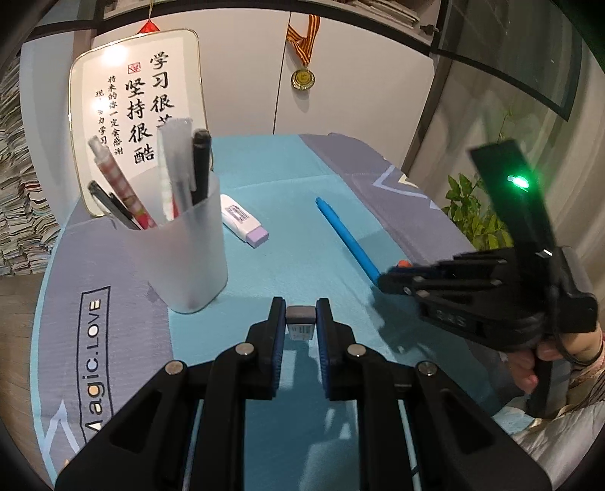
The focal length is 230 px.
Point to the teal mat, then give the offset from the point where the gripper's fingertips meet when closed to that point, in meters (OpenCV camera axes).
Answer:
(287, 234), offset (-0.016, -0.047, 0.114)

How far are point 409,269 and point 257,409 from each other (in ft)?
0.537

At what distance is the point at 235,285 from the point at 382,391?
0.159 m

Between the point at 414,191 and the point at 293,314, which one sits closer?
the point at 293,314

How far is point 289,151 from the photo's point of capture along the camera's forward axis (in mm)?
385

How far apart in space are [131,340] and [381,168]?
0.447 metres

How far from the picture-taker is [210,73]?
16.37 inches

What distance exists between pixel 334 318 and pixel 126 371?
178 mm

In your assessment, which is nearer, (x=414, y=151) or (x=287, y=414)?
(x=287, y=414)

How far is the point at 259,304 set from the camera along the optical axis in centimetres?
18.4

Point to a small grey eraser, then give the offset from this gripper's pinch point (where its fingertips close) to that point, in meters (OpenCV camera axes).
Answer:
[301,314], offset (-0.001, 0.001, -0.012)

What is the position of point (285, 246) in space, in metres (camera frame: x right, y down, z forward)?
(-0.018, -0.001, 0.233)

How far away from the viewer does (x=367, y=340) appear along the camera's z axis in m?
0.174

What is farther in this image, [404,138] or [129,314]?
[404,138]

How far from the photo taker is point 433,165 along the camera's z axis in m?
0.800

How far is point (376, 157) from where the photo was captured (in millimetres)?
434

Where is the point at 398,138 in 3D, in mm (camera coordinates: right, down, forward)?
(352, -403, 745)

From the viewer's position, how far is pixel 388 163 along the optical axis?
42.6 centimetres

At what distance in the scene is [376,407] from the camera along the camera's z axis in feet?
0.170
